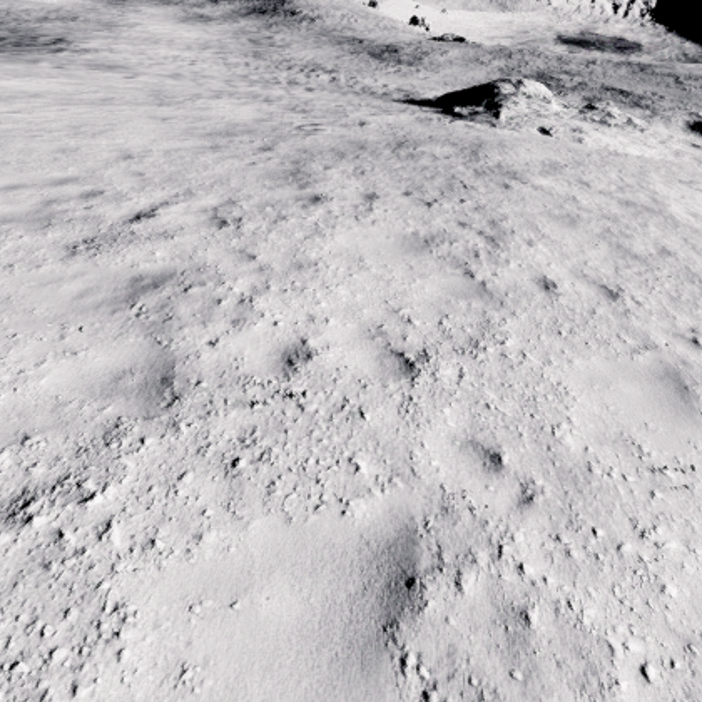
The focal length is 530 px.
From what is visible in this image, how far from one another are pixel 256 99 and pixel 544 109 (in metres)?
16.4

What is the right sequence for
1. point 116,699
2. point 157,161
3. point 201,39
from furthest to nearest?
point 201,39 > point 157,161 > point 116,699

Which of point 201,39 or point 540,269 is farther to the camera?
point 201,39

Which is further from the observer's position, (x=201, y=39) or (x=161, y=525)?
(x=201, y=39)

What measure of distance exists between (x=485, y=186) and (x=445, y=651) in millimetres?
10921

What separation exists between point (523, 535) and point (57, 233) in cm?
644

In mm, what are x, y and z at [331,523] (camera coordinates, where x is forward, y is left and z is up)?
(3696, 106, -1125)

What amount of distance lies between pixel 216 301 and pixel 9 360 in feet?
6.15

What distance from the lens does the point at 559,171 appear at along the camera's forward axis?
50.3 feet

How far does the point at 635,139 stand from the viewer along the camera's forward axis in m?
25.4

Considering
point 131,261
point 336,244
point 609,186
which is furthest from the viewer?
point 609,186

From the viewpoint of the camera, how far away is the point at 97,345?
16.3 feet

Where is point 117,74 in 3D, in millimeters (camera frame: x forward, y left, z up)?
(25748, 11063, 13349)

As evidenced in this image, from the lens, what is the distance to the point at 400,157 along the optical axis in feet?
45.6

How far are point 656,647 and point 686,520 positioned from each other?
1.24m

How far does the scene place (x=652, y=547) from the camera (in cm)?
382

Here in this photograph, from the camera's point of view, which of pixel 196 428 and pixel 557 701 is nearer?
pixel 557 701

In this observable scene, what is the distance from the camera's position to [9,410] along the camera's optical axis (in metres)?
4.21

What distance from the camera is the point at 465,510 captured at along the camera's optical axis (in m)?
3.91

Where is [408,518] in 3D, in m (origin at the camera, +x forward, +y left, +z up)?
(3.80, -0.42, -1.14)

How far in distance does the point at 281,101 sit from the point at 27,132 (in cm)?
1423

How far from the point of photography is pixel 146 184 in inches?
361

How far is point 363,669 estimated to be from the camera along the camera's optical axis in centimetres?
298
